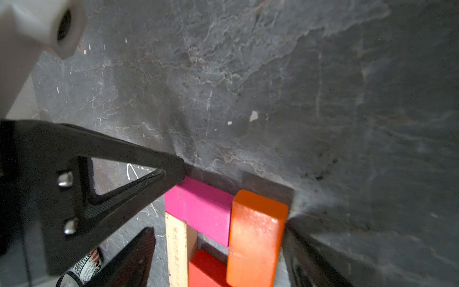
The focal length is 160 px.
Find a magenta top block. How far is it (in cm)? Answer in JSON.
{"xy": [198, 206], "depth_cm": 10.9}
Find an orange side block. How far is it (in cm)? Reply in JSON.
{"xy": [256, 230], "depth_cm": 8.9}
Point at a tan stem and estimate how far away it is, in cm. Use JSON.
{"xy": [175, 248], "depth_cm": 13.6}
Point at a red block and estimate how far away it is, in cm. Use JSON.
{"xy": [206, 268], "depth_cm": 12.5}
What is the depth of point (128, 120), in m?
0.163
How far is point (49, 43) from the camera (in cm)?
8.5
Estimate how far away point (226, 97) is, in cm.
9.9
